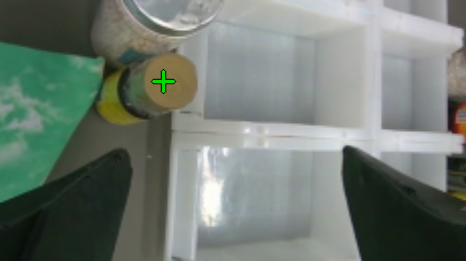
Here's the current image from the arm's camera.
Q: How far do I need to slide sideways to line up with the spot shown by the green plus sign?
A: 35 mm to the left
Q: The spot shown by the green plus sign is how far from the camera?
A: ~181 mm
